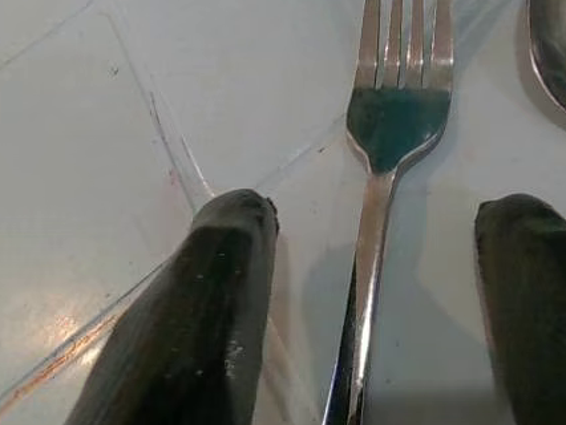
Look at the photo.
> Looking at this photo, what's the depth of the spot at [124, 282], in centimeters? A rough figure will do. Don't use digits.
Twelve centimetres.
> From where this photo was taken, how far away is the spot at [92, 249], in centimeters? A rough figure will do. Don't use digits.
Thirteen centimetres.
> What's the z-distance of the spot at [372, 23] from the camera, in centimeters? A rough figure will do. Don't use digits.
Thirteen centimetres.
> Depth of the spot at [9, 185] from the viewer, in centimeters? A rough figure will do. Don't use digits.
Fifteen centimetres.
